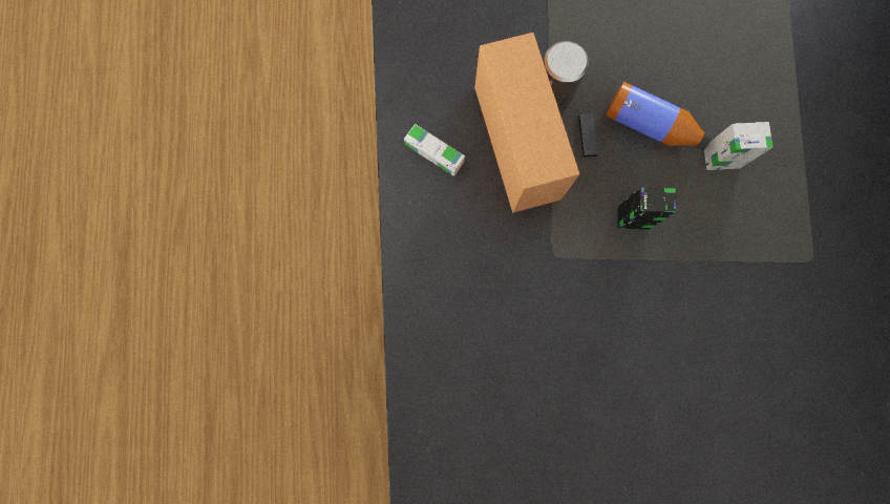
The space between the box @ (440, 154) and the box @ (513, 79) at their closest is 52 millimeters.
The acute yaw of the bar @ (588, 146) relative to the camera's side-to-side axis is 86°.
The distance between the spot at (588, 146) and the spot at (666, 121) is 125 millimeters.
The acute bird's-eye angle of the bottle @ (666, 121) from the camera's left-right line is 27°.
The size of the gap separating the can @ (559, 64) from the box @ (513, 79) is 7 millimeters.
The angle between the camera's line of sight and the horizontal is 80°.
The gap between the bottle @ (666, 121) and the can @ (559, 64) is 61 millimeters.
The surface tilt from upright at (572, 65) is 90°.
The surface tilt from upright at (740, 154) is 0°.
